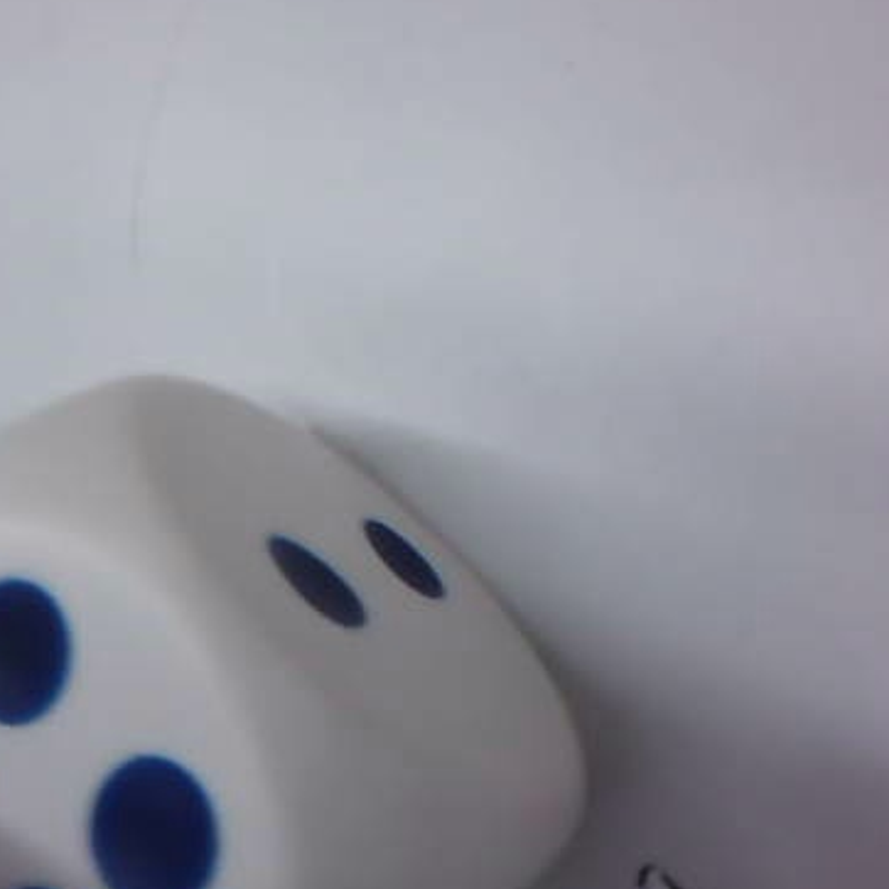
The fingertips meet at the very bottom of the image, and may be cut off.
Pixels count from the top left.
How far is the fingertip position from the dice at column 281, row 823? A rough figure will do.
1 cm
